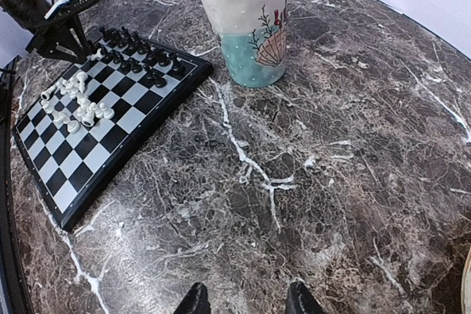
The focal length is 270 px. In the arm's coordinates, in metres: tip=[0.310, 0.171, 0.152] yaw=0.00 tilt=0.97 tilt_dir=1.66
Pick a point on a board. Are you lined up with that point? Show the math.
Board: pixel (73, 167)
Where the gripper would land if lowered straight down: (269, 296)
Error right in the image ≈ -0.241 m
Error up in the image ≈ 0.135 m
Image right, in the arm's axes = (cos(yaw), sin(yaw)) = (cos(0.00), sin(0.00)) = (1.000, 0.000)
Image up, in the arm's axes = (-sin(yaw), cos(yaw)) = (0.000, 1.000)
Move = error right × image right + error up × image up = -0.241 × (1.000, 0.000) + 0.135 × (0.000, 1.000) = (-0.241, 0.135) m
New position = tip + move = (0.310, 0.171) + (-0.241, 0.135) = (0.069, 0.306) m
Length of the move = √((-0.241)² + 0.135²) = 0.276 m
Lined up (within 0.02 m)? 0.276 ≥ 0.02, so no
